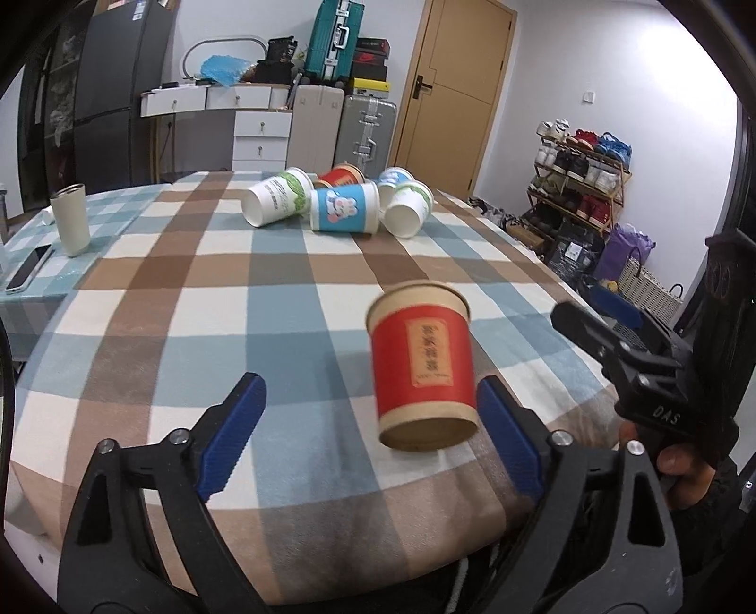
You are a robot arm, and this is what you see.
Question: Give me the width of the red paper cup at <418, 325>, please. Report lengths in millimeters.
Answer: 52 millimeters.

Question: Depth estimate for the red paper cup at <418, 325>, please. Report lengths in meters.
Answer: 0.148 meters.

